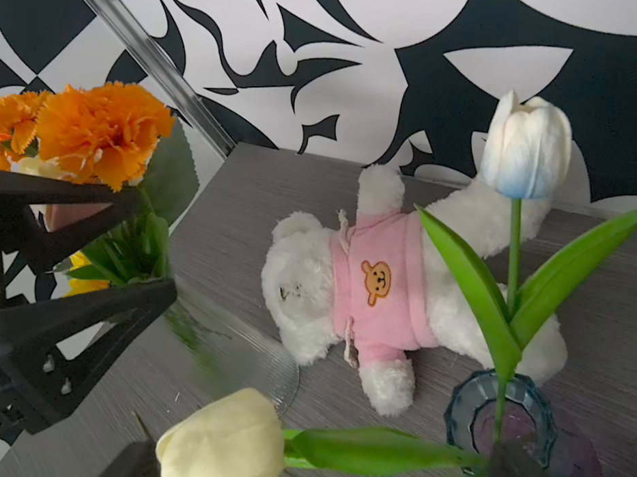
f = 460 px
Quick one: is the white tulip at (526, 144) under 0.08 m wide? Return a boolean.

True

which one closer to camera, the orange marigolds at (92, 134) or the cream tulip at (221, 448)?

the cream tulip

